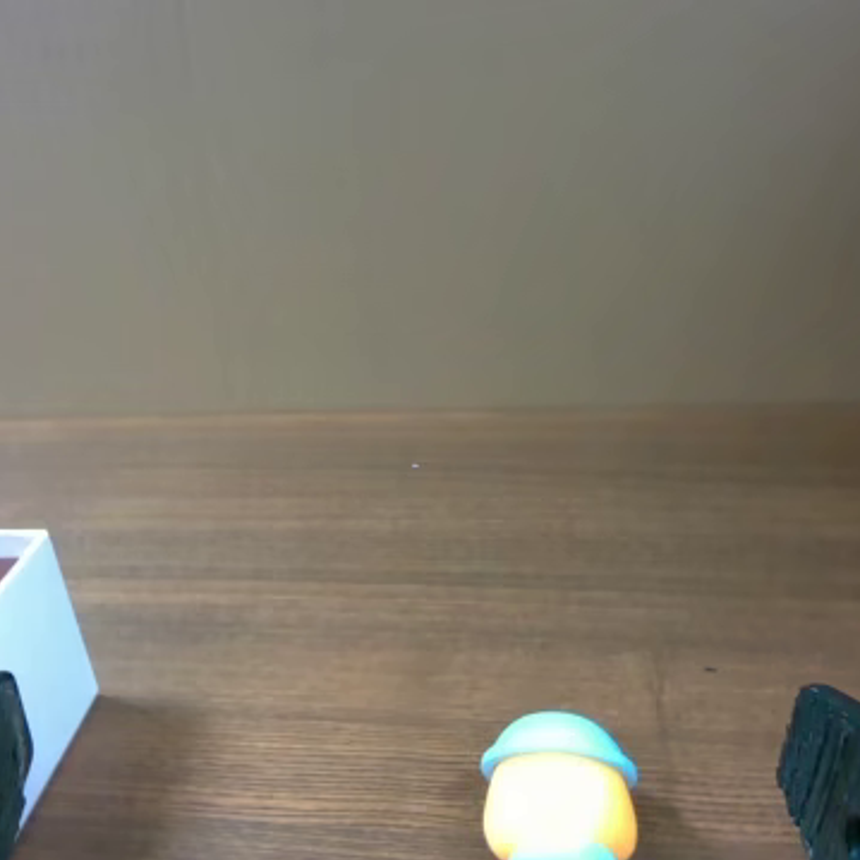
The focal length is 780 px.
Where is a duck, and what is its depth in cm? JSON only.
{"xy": [559, 786], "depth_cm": 25.8}
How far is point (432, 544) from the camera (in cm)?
46.6
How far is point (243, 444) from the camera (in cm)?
60.5
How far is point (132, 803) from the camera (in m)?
0.310
